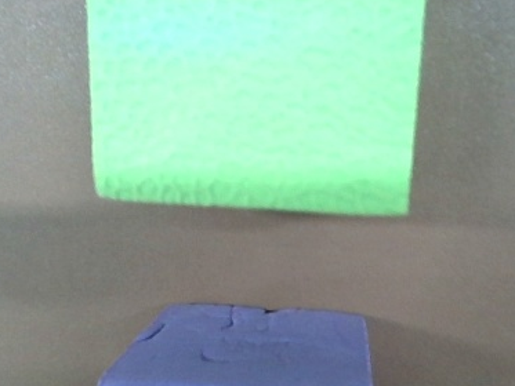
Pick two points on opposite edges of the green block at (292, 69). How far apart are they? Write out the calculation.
True span ≈ 6.0 cm
Edge pixels: (90, 69), (419, 69)
Span in the image = 419 - 90 = 329 px
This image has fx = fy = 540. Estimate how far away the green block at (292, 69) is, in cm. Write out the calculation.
Distance from the camera = focal length · true span / span in the image = 540 · 6.0 / 329 = 9.8 cm
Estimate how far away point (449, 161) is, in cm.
15.0
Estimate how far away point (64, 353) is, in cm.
18.1
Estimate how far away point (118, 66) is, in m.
0.098
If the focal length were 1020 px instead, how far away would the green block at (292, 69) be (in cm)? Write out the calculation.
Distance from the camera = focal length · true span / span in the image = 1020 · 6.0 / 329 = 18.6 cm
